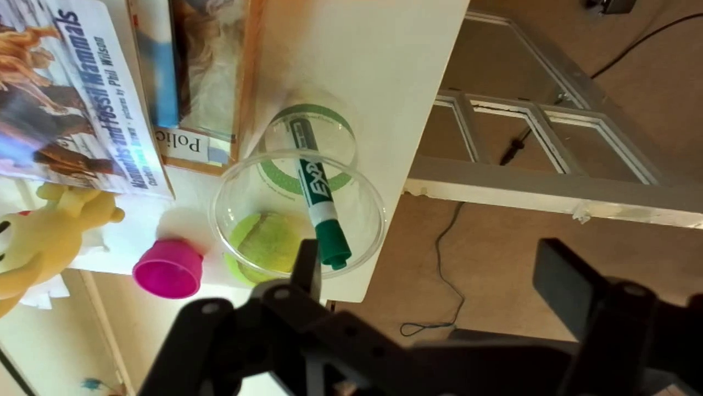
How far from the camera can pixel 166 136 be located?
24.0 centimetres

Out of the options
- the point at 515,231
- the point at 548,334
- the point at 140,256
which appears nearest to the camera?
the point at 140,256

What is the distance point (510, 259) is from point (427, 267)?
15.04 inches

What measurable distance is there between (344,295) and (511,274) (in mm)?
1692

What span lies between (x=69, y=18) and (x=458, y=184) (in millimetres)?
409

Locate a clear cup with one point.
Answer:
(363, 214)

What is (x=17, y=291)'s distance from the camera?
0.25 m

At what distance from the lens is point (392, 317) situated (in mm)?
2185

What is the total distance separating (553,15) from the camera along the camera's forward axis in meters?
1.19

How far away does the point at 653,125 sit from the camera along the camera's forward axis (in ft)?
4.65

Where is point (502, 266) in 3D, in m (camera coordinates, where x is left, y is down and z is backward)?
(-0.692, 0.305, -1.882)

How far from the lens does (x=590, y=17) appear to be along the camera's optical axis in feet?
3.90

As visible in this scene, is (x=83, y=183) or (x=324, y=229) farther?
(x=83, y=183)

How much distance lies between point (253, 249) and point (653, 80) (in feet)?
4.96

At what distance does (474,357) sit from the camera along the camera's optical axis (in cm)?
9.3

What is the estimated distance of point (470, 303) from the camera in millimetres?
2060

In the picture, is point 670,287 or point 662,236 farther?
point 670,287

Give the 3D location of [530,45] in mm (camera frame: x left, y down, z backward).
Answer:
(-418, -368, -958)
